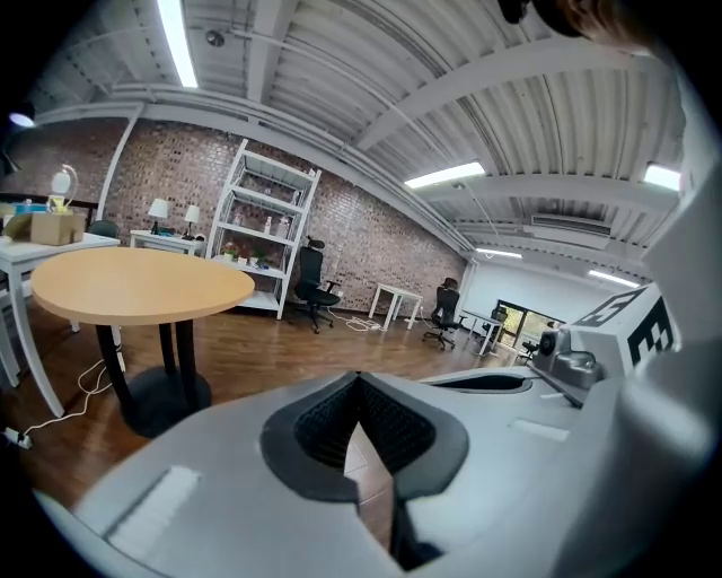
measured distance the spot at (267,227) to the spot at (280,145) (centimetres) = 148.1
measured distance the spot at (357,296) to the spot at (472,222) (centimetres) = 325.5
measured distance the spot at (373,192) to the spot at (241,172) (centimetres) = 223.8
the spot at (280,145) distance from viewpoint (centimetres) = 197.1
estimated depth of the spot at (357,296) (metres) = 3.374
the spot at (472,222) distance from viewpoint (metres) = 3.463
